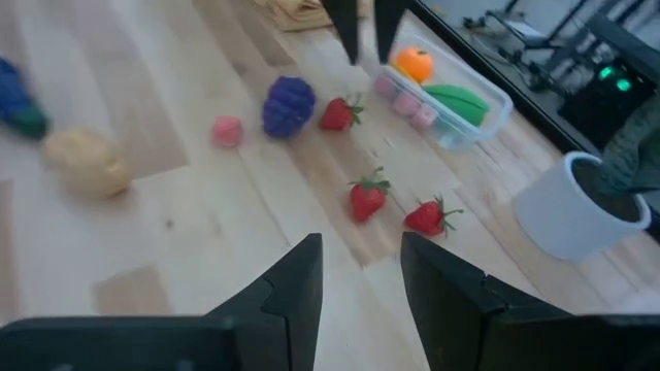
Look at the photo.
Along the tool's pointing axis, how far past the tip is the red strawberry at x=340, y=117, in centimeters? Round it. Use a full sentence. Counting only the direction the gripper points, the red strawberry at x=340, y=117 is ahead of the jaw tips by 26 centimeters.
